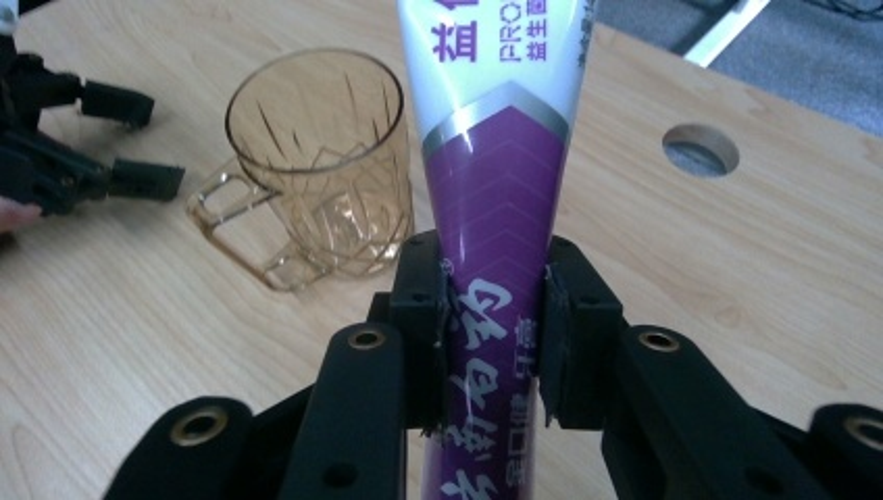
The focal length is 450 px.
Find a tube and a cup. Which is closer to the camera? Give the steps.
Tube: pixel (494, 51), depth ≈ 7.6 cm
Cup: pixel (317, 130), depth ≈ 25.2 cm
Depths: 7.6 < 25.2
Closer: tube
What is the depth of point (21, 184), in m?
0.233
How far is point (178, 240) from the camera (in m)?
0.282
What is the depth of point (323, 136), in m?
0.258
